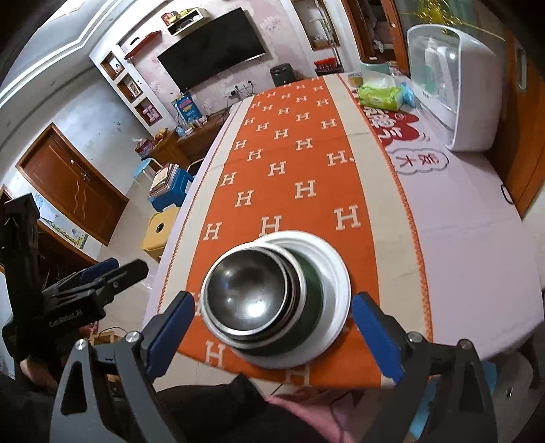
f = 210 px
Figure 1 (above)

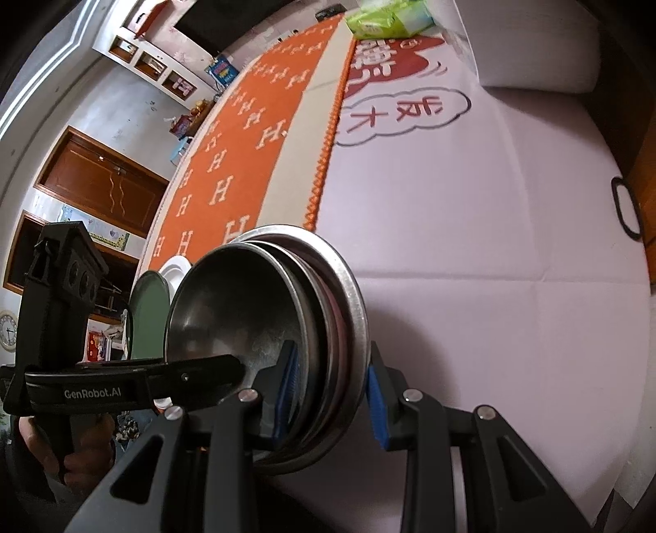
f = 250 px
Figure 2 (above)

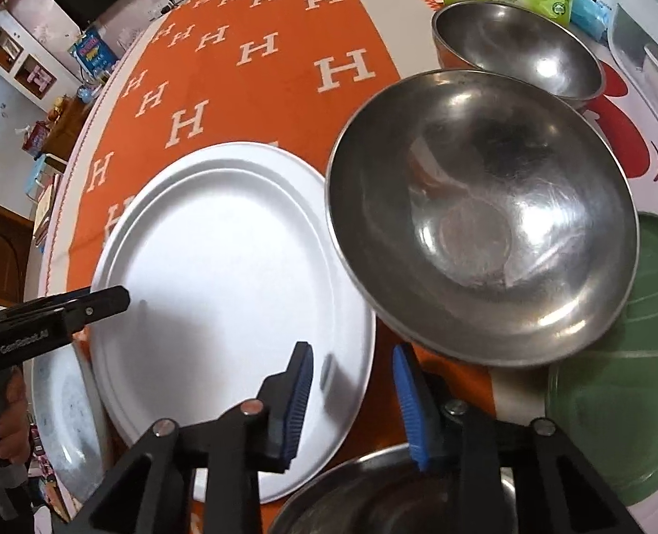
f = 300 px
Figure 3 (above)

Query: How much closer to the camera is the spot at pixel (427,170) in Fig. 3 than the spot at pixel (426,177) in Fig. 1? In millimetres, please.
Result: 219 mm
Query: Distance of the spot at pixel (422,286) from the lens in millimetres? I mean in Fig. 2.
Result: 153 mm
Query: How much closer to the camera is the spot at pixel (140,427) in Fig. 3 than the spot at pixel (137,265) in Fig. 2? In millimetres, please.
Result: 2480 mm
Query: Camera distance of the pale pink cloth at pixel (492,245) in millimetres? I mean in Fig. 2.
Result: 135 mm
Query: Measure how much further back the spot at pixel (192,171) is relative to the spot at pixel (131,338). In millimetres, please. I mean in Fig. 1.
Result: 2251 mm
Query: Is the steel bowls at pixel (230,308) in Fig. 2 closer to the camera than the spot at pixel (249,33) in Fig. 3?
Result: Yes
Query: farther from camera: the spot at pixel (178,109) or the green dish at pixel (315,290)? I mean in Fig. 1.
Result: The spot at pixel (178,109)
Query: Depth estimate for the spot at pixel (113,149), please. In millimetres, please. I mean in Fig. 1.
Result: 2582 mm
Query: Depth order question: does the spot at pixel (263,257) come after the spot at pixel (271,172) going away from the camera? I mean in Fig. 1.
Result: No
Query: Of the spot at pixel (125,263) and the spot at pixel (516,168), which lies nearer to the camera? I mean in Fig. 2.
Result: The spot at pixel (516,168)
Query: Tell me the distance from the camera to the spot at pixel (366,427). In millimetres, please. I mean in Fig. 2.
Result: 144 mm
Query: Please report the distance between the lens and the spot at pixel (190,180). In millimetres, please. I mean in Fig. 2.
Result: 452 mm
